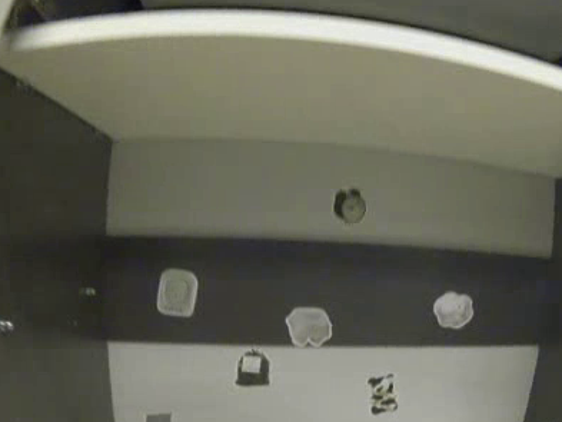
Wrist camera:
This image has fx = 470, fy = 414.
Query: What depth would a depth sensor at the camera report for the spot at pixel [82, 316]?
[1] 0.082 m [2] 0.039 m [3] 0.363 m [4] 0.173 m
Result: [3]
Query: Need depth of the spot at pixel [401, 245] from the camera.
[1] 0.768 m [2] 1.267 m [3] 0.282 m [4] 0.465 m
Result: [4]
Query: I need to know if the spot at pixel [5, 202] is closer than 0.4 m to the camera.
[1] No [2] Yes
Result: [2]
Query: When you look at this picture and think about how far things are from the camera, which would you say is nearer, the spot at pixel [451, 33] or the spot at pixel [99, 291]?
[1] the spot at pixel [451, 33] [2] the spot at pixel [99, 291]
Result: [2]
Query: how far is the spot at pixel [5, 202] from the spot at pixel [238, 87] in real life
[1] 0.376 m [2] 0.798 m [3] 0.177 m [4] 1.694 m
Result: [3]
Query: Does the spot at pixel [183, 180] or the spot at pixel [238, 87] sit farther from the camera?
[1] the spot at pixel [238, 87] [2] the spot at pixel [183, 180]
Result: [2]
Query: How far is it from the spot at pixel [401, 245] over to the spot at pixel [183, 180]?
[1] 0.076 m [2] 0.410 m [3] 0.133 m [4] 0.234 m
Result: [4]
